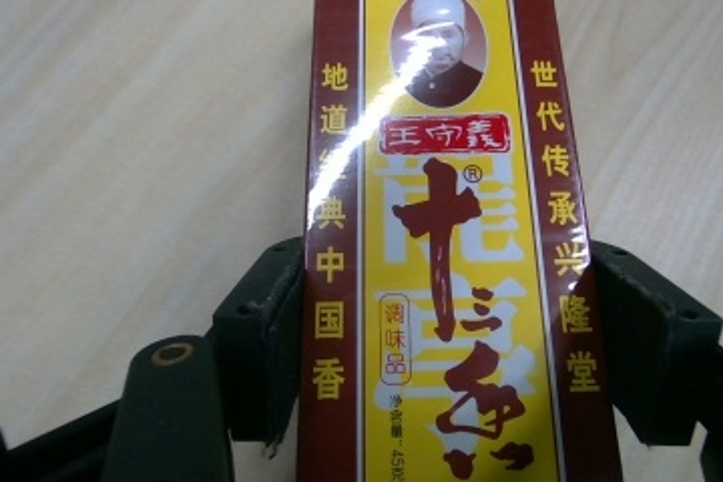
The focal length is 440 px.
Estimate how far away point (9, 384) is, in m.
0.10
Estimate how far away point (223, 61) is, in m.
0.13
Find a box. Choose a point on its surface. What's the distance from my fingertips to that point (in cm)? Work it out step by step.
Where the fingertips would meet: pixel (443, 270), depth ≈ 11.4 cm
Box: pixel (454, 390), depth ≈ 7.2 cm
Forward = object depth - fingertip depth = 7.2 - 11.4 = -4.2 cm
Right of the fingertips ≈ -0.1 cm
Down from the fingertips ≈ 1.7 cm
Straight-line distance = √(forward² + right² + down²) = √((-4.2)² + (-0.1)² + 1.7²) = 4.5 cm
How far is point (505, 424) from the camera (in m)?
0.07
